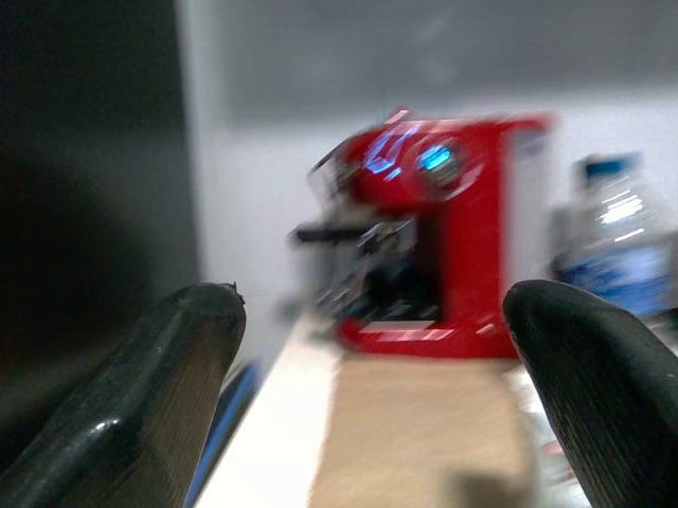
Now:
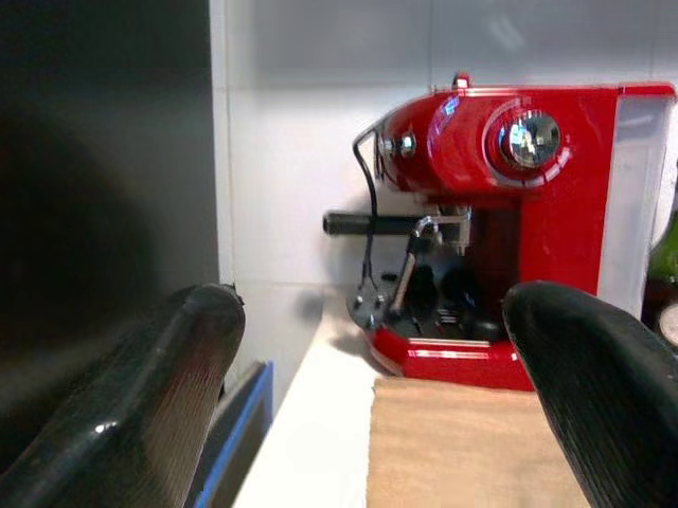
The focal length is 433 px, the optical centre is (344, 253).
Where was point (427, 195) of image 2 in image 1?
[372, 209]
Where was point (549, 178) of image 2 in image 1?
[460, 193]
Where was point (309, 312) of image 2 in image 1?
[287, 315]
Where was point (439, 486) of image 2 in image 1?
[377, 423]
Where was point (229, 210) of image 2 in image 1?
[212, 228]
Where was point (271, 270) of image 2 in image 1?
[251, 279]
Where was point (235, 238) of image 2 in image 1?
[218, 253]
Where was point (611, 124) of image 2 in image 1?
[507, 148]
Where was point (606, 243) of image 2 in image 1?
[512, 240]
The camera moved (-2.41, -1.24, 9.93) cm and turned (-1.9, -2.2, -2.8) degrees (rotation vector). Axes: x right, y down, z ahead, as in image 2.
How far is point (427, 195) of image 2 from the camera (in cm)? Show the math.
Match in image 1: (372, 209)
Lens distortion: small
Corrected for the turn = (372, 209) rotated by (1.9, 2.2, 2.8) degrees = (391, 196)
Disparity in x = 391 − 427 = -36 px
Pixels from centre = 391 − 344 = 47 px
Depth = (focal length × move right − pixels from centre × move ahead) / disparity = (433 × (-2.41) − 47 × 9.93) / (-36) = (-1043.53 − 466.71) / (-36) = -1510.24 / (-36) = 42.0 cm
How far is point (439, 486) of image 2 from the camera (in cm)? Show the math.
Match in image 1: (377, 423)
Lens distortion: small
Corrected for the turn = (377, 423) rotated by (1.9, 2.2, 2.8) degrees = (385, 409)
Disparity in y = 409 − 486 = -77 px
Pixels from centre = 409 − 253 = 156 px
Depth = (focal length × move down − pixels from centre × move ahead) / disparity = (433 × (-1.24) − 156 × 9.93) / (-77) = (-536.92 − 1549.08) / (-77) = -2086 / (-77) = 27.1 cm
